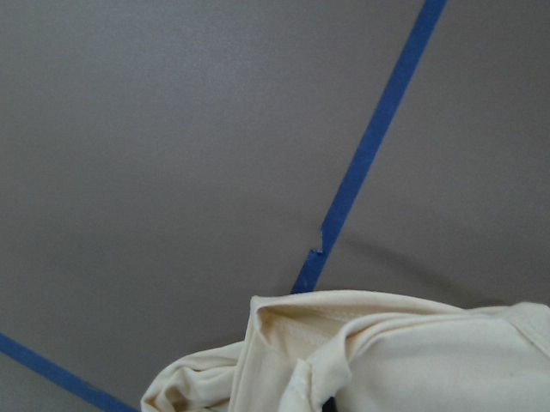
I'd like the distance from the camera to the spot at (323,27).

20.7 cm

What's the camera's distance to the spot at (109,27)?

22.6 cm

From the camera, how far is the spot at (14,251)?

23.3 cm

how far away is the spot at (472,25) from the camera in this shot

19.6 cm

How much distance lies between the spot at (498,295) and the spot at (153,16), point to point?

23.1 cm

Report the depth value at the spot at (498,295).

18.8 cm

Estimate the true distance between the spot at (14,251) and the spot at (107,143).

8.6 cm

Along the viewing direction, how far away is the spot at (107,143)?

22.4 cm

